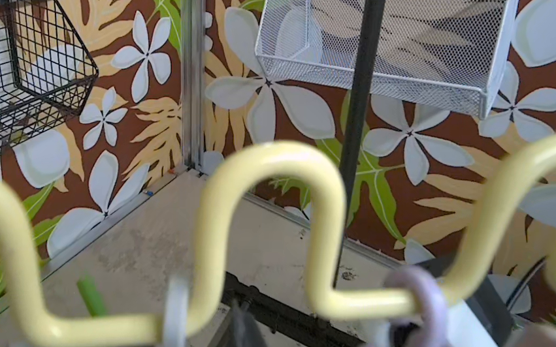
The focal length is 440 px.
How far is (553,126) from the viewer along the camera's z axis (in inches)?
23.17

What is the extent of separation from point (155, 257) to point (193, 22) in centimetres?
37.9

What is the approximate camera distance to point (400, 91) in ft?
1.68

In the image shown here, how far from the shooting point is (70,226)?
0.67m

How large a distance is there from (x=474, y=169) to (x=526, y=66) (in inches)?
5.82

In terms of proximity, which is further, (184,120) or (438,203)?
(184,120)

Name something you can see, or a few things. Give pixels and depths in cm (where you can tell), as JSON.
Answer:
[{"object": "grey plastic clothespin", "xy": [174, 336], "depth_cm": 8.5}, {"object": "cream curved clothes hanger", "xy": [89, 331]}]

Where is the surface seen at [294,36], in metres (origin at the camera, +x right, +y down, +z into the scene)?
(0.022, -0.194, 0.652)

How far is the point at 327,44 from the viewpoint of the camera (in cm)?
66.9

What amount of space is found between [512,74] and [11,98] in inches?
24.03

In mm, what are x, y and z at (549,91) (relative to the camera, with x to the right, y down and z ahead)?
(308, -96, 571)

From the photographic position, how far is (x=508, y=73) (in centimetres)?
58.1

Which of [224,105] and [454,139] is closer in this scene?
[454,139]

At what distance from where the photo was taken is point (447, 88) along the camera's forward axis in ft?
1.56

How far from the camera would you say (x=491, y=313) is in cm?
18.6

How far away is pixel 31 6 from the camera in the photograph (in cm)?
46.6

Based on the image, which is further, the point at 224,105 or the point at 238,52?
the point at 224,105

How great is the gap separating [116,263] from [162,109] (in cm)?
27.0
